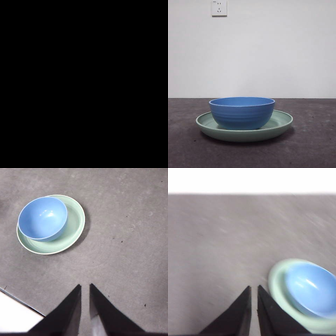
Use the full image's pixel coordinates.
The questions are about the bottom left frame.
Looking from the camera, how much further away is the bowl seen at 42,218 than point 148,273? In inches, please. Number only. 3.7
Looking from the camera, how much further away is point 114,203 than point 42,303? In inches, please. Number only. 3.4
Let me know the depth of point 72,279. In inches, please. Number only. 15.7
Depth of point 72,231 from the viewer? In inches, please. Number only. 17.6
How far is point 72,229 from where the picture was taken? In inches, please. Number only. 17.7
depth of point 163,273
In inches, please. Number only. 14.8
